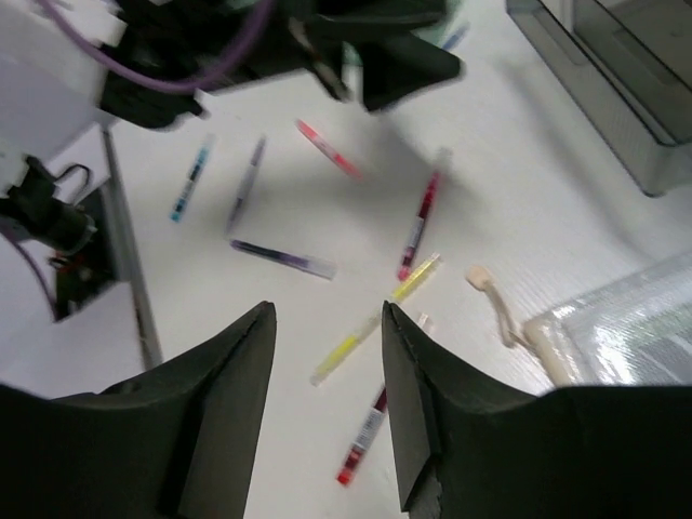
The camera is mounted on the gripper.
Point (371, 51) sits 30.5 centimeters from the camera.
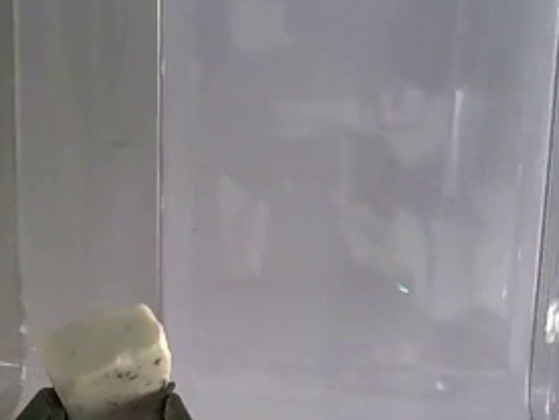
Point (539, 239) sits 34.3 centimeters from the camera.
